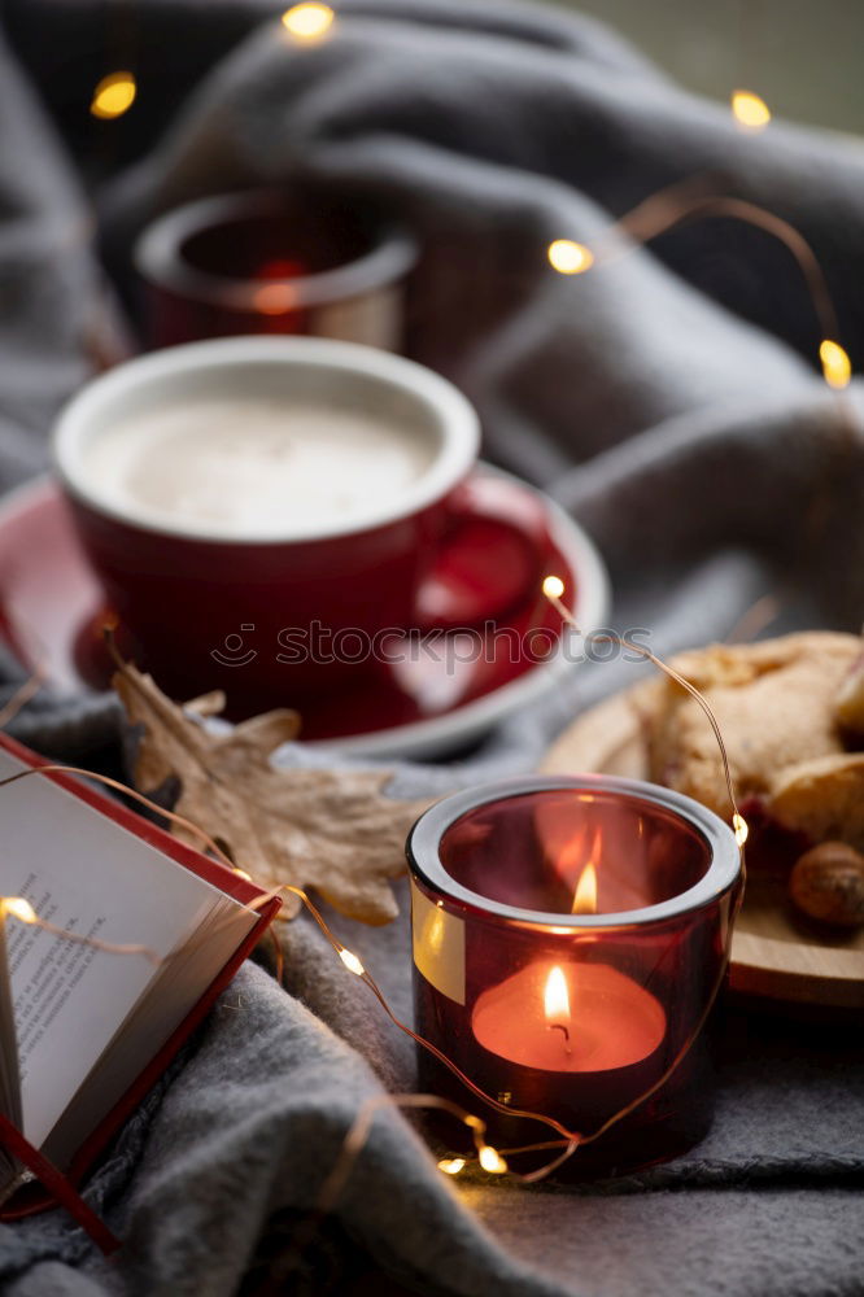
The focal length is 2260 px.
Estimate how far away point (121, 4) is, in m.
0.786
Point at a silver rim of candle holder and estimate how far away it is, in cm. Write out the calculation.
Location: (583, 782)
Endpoints: (406, 844), (738, 857)
Span in pixels = sqrt((738 - 406)^2 + (857 - 844)^2) = 332 px
Actual span ≈ 6.6 cm
Depth = focal length * actual span / span in pixels = 2260 * 6.6 / 332 = 44.9 cm
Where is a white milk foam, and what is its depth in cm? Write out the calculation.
Location: (256, 464)
Endpoints: (84, 464), (432, 462)
Span in pixels = sqrt((432 - 84)^2 + (464 - 462)^2) = 348 px
Actual span ≈ 9.2 cm
Depth = focal length * actual span / span in pixels = 2260 * 9.2 / 348 = 59.7 cm
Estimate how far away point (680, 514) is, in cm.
66.1
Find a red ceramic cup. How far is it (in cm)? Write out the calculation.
Location: (292, 567)
Endpoints: (74, 520), (545, 540)
Span in pixels = sqrt((545 - 74)^2 + (540 - 520)^2) = 471 px
Actual span ≈ 12.1 cm
Depth = focal length * actual span / span in pixels = 2260 * 12.1 / 471 = 58.1 cm
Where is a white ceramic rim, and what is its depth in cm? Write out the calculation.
Location: (274, 352)
Endpoints: (56, 426), (476, 426)
Span in pixels = 476 - 56 = 420 px
Actual span ≈ 11.2 cm
Depth = focal length * actual span / span in pixels = 2260 * 11.2 / 420 = 60.3 cm
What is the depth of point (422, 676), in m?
0.601
